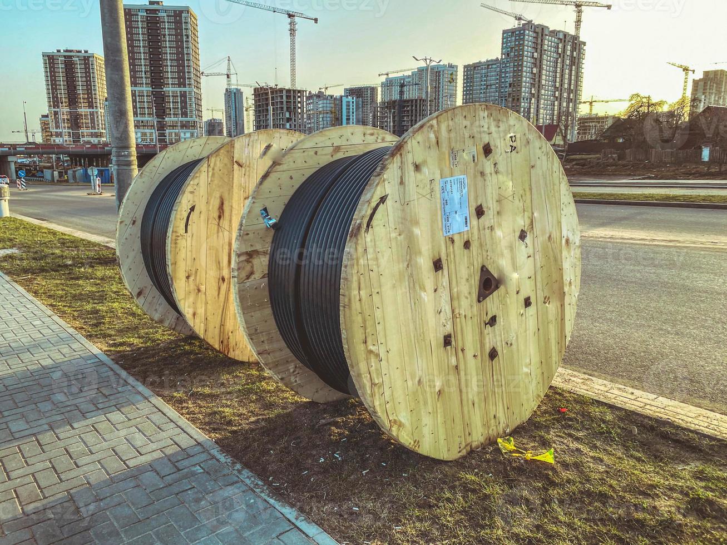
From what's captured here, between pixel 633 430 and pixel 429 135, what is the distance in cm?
258

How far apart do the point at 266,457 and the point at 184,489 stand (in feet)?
1.82

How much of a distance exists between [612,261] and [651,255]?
109cm

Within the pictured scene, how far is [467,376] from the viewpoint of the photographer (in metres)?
3.31

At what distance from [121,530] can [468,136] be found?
2939 mm

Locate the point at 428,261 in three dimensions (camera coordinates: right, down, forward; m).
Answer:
(0.37, -0.06, 3.03)

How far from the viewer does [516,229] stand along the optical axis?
11.8ft

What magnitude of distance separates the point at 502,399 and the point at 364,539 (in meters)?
1.34

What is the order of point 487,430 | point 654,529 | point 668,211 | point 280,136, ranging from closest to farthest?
point 654,529 < point 487,430 < point 280,136 < point 668,211

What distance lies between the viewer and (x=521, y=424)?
392cm

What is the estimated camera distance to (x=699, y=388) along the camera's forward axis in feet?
15.2

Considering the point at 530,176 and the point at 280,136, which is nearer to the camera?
the point at 530,176

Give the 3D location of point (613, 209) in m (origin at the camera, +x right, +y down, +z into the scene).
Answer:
(8.82, -2.23, 18.81)

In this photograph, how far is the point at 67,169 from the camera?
7406 cm

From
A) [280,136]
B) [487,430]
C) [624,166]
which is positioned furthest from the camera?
[624,166]

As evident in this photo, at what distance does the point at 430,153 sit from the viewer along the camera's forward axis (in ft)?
9.77

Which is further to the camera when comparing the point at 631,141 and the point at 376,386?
the point at 631,141

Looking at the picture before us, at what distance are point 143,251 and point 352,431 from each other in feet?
11.1

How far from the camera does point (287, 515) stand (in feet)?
9.67

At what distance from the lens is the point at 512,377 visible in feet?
11.9

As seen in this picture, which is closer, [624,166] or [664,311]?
[664,311]

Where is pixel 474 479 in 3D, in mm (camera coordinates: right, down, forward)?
(673, 1261, 3242)

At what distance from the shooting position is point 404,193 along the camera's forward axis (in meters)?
2.87
